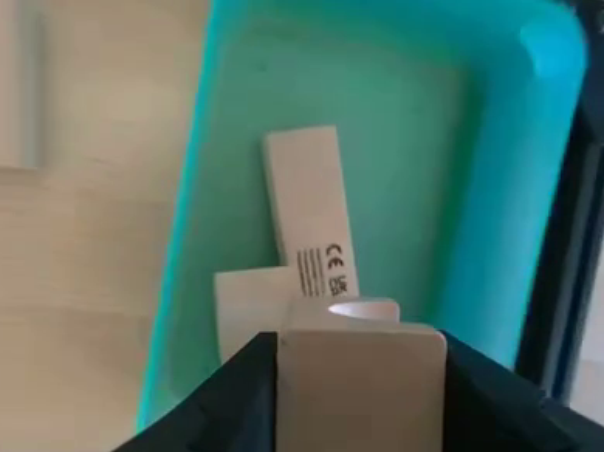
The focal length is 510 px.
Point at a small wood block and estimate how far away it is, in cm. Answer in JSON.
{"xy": [302, 158], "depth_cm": 20.9}
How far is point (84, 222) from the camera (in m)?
0.21
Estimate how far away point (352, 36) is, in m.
0.22
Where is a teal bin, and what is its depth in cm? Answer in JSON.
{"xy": [440, 73], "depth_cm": 22.8}
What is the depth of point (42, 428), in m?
0.21
